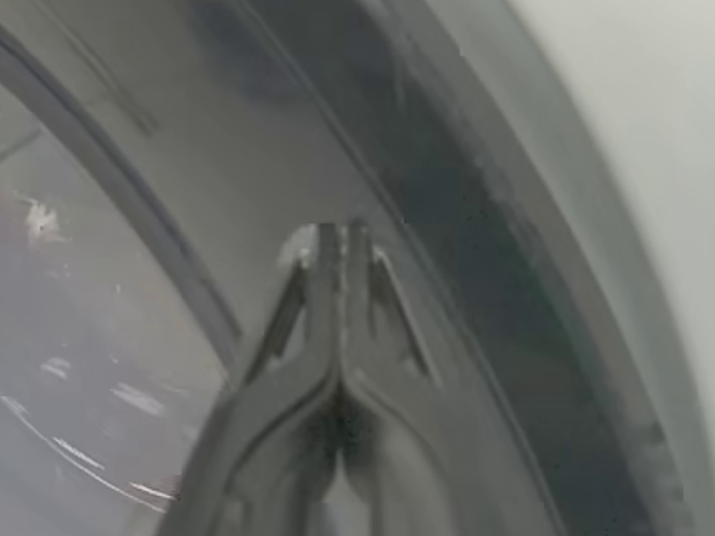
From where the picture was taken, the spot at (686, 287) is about 0.143 metres away.
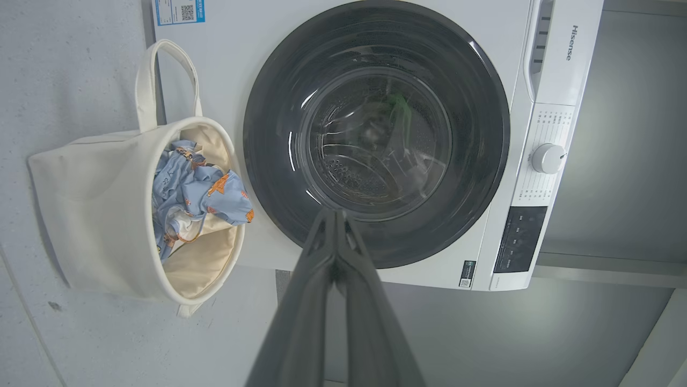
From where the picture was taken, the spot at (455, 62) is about 0.429 metres away.
